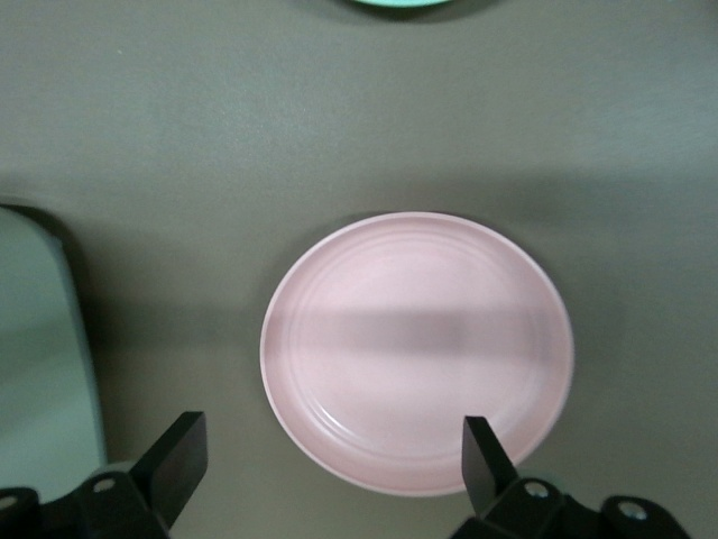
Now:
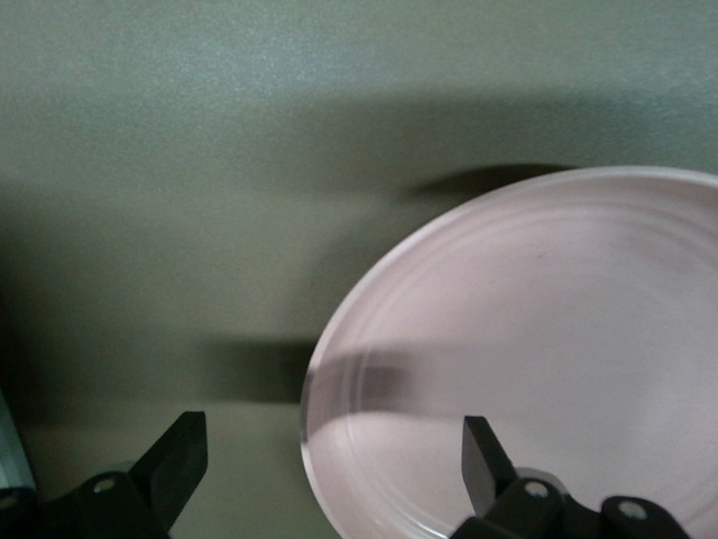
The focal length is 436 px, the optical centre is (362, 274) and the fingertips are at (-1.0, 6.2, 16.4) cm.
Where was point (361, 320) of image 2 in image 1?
[295, 297]
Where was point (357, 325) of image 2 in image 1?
[293, 299]
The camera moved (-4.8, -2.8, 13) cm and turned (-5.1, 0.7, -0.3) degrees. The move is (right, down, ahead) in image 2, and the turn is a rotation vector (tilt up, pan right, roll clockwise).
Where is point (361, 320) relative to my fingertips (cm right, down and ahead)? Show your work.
Match in image 1: (295, 297)
Lens distortion: small
Corrected for the turn = (295, 297) rotated by (5.1, -0.7, 0.3) degrees = (290, 258)
Parallax in x = 290 − 361 = -71 px
Pixels from centre = 290 − 362 = -72 px
Depth = (focal length × move right − pixels from centre × move ahead) ÷ parallax = (436 × (-4.8) − (-72) × 13) ÷ (-71) = (-2092.8 − (-936)) ÷ (-71) = -1156.8 ÷ (-71) = 16.3 cm
Right of the camera = (x − centre x) × depth ÷ focal length = (361 − 362) × 16.3 ÷ 436 = 0.0 cm
Down from the camera = (y − centre y) × depth ÷ focal length = (320 − 274) × 16.3 ÷ 436 = 1.7 cm
From the fingertips = (right, down, depth) − fingertips = (0.0, 1.7, 16.3) − (-1.0, 6.2, 16.4) = (1.0, -4.5, -0.1) cm
Between the fingers? no
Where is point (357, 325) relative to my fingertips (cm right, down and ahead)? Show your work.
Match in image 1: (293, 299)
Lens distortion: small
Corrected for the turn = (293, 299) rotated by (5.1, -0.7, 0.3) degrees = (288, 260)
Parallax in x = 288 − 357 = -69 px
Pixels from centre = 288 − 362 = -74 px
Depth = (focal length × move right − pixels from centre × move ahead) ÷ parallax = (436 × (-4.8) − (-74) × 13) ÷ (-69) = (-2092.8 − (-962)) ÷ (-69) = -1130.8 ÷ (-69) = 16.4 cm
Right of the camera = (x − centre x) × depth ÷ focal length = (357 − 362) × 16.4 ÷ 436 = -0.2 cm
Down from the camera = (y − centre y) × depth ÷ focal length = (325 − 274) × 16.4 ÷ 436 = 1.9 cm
From the fingertips = (right, down, depth) − fingertips = (-0.2, 1.9, 16.4) − (-1.0, 6.2, 16.4) = (0.8, -4.3, 0.0) cm
Between the fingers? no
